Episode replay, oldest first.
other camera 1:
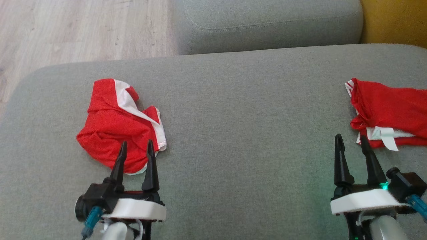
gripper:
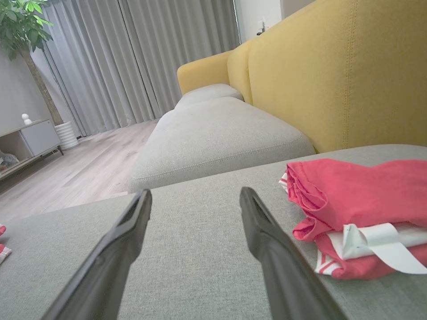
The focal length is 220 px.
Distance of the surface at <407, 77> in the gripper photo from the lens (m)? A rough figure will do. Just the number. 0.5
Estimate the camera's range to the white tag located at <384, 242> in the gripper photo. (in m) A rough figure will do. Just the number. 0.2
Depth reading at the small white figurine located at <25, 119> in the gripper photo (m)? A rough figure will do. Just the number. 2.4
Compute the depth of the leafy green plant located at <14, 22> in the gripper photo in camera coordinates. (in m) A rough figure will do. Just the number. 2.3
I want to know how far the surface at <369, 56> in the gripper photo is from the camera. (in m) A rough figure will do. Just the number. 0.5
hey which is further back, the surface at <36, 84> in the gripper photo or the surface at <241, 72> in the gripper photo surface at <36, 84> in the gripper photo
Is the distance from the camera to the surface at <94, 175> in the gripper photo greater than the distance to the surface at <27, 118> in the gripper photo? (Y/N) N
